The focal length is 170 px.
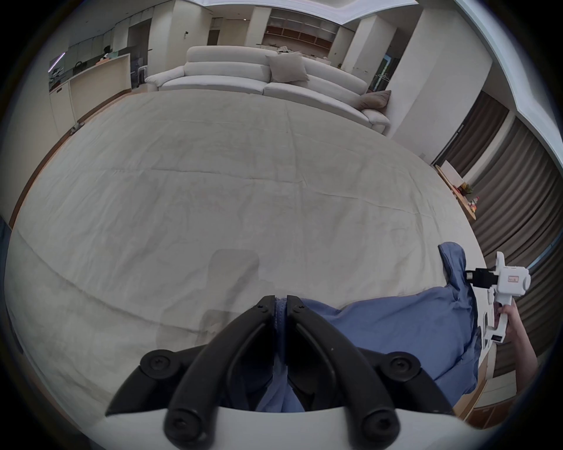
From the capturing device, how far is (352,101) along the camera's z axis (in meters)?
1.561

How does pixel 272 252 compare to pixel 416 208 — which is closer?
pixel 272 252

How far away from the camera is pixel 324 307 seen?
164 millimetres

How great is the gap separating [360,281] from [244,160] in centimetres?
26.9

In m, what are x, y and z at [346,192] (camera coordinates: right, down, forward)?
(0.123, -0.063, 0.296)

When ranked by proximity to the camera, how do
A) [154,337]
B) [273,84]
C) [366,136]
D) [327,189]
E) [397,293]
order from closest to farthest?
[154,337]
[397,293]
[327,189]
[366,136]
[273,84]

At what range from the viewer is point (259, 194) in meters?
0.240

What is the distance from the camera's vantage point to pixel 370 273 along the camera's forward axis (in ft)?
0.700

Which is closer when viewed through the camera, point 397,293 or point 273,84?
point 397,293

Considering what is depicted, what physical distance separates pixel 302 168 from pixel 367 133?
1.910ft

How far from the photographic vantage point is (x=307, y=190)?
270 millimetres

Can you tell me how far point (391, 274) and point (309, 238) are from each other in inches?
5.98

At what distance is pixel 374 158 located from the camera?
451 mm

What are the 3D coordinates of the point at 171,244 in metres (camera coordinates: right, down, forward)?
(-0.128, 0.022, 0.167)

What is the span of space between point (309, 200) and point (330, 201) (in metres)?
0.041

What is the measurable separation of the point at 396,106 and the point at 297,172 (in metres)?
1.910

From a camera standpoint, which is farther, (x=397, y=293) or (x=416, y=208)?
(x=416, y=208)

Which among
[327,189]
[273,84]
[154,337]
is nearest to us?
[154,337]

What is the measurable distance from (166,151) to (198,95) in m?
0.461

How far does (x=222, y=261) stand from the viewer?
0.174 metres

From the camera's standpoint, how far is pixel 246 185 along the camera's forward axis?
24.3cm

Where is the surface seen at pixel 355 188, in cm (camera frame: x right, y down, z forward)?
(15.1, -7.6, 31.3)

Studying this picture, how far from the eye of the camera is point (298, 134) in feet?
1.270
